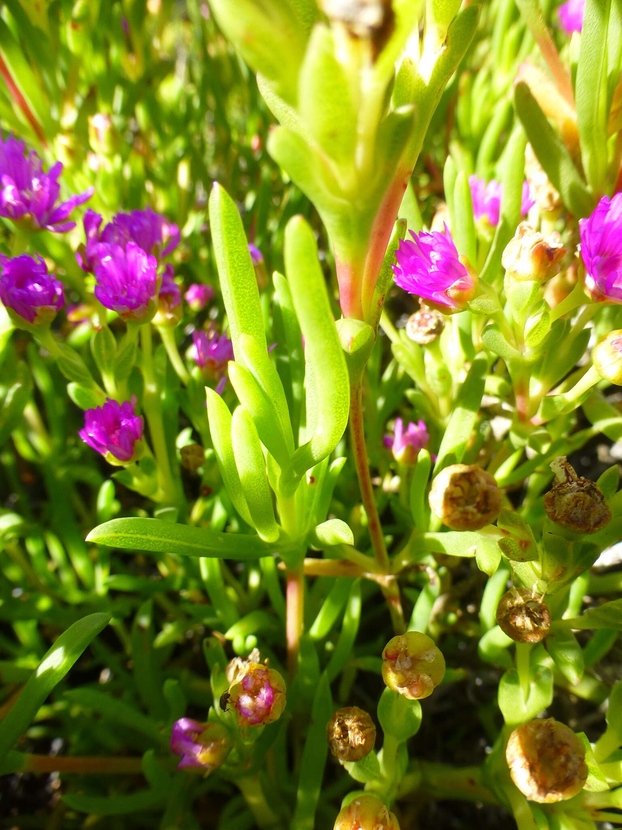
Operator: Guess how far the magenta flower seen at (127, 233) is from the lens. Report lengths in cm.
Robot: 13.0 centimeters.
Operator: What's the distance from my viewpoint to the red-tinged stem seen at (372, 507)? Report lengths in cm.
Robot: 10.6 centimeters.
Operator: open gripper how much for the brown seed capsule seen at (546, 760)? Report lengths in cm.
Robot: 1.1 centimeters.
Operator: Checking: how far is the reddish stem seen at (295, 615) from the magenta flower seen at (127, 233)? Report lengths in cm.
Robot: 6.7 centimeters.
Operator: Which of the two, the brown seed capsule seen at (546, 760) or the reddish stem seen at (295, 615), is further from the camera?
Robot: The reddish stem.
